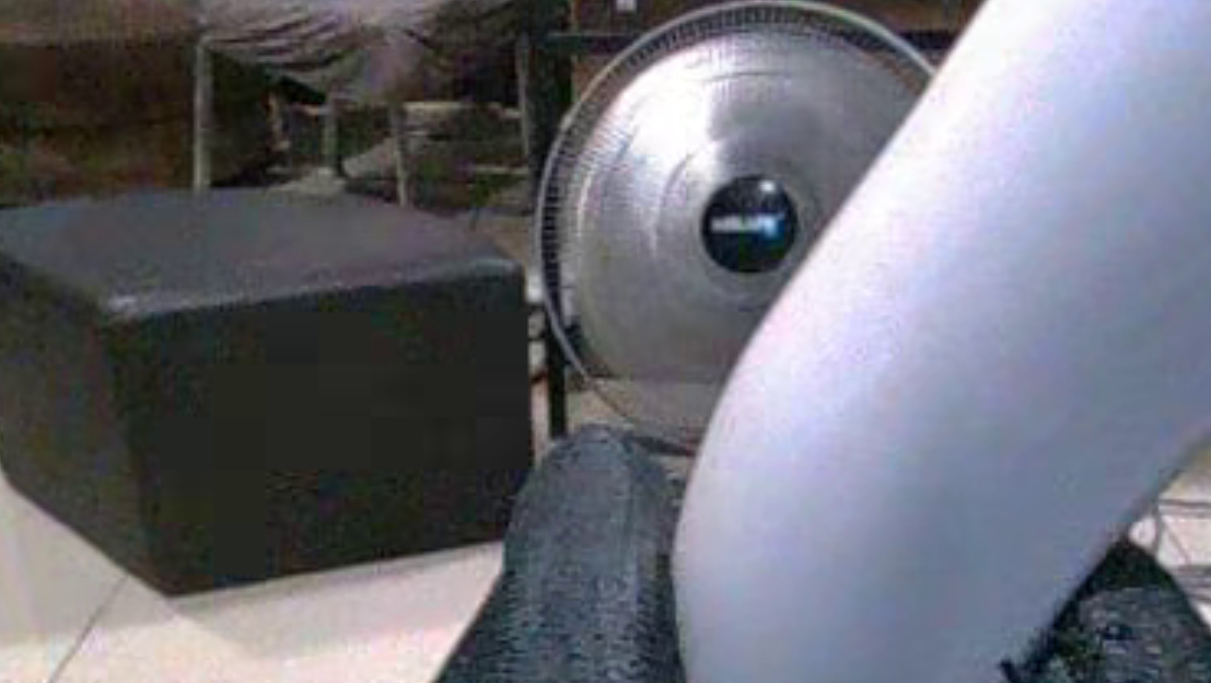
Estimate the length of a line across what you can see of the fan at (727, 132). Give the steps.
Real size ≈ 39.5 cm
Opposite edges: (576, 366), (810, 5)
Apparent size = sqrt((810 - 576)^2 + (366 - 5)^2) = 430 px
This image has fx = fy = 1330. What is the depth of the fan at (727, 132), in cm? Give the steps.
Depth = focal length * real size / apparent size = 1330 * 39.5 / 430 = 122.2 cm
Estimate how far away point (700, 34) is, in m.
1.195
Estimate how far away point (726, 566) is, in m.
0.072
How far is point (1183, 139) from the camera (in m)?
0.062
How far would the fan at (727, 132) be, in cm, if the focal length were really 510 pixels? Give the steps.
Depth = focal length * real size / apparent size = 510 * 39.5 / 430 = 46.8 cm
